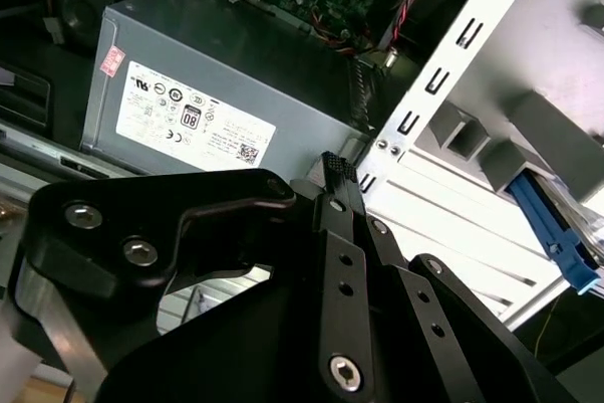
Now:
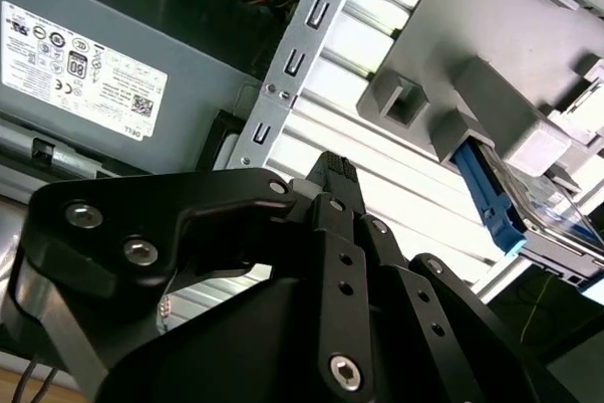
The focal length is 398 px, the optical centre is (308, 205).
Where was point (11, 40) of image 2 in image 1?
[132, 95]
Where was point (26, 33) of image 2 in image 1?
[147, 89]
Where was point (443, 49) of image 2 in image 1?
[500, 84]
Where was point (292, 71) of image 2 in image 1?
[404, 130]
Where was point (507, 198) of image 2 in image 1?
[574, 234]
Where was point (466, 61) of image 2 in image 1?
[522, 95]
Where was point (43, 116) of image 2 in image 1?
[150, 161]
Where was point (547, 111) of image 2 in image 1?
[598, 142]
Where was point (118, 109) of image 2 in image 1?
[223, 156]
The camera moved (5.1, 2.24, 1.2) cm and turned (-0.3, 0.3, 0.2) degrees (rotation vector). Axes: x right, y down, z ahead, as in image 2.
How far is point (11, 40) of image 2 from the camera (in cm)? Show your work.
Same point in image 1: (132, 95)
Lens distortion: small
Without the rotation = (132, 95) rotated by (0.3, -0.3, -0.2) degrees = (129, 93)
Shift in x = 129 − 11 = 118 px
Pixels from centre = 129 − 308 = -179 px
Depth = (focal length × move right − pixels from centre × move ahead) / shift = (398 × 5.1 − (-179) × 1.2) / 118 = (2029.8 − (-214.8)) / 118 = 2244.6 / 118 = 19.0 cm
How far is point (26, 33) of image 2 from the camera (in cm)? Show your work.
Same point in image 1: (147, 89)
Lens distortion: small
Without the rotation = (147, 89) rotated by (0.3, -0.3, -0.2) degrees = (144, 87)
Shift in x = 144 − 26 = 118 px
Pixels from centre = 144 − 308 = -164 px
Depth = (focal length × move right − pixels from centre × move ahead) / shift = (398 × 5.1 − (-164) × 1.2) / 118 = (2029.8 − (-196.8)) / 118 = 2226.6 / 118 = 18.9 cm
